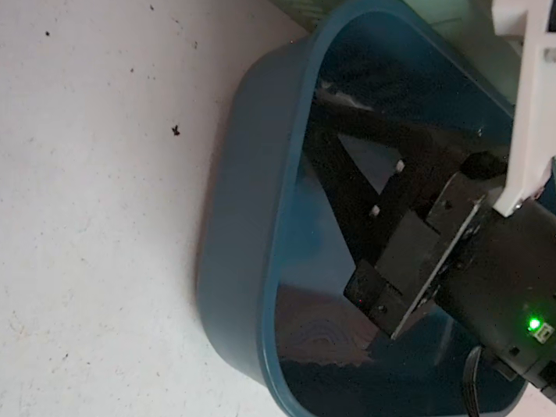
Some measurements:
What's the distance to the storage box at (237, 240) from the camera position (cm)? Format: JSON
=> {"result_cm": 20.1}
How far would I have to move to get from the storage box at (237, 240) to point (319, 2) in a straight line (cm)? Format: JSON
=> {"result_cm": 10.8}
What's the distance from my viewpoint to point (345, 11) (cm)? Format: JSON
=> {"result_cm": 19.4}
